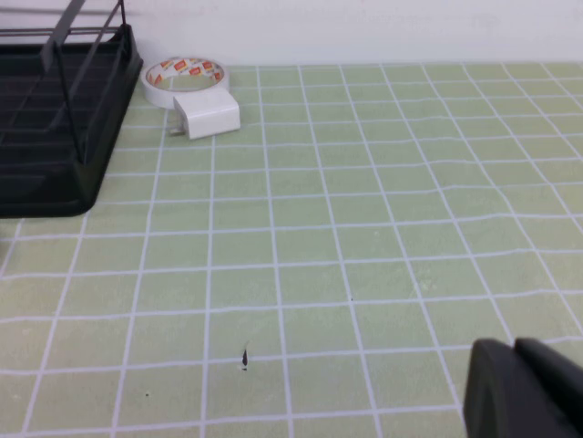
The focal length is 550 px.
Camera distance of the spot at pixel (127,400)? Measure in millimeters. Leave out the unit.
327
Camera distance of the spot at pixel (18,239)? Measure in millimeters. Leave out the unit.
429
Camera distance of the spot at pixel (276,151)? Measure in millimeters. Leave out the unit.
536
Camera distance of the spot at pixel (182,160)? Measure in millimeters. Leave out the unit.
519
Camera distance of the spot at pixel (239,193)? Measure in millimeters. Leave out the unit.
483
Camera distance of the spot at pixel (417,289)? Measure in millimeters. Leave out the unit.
402
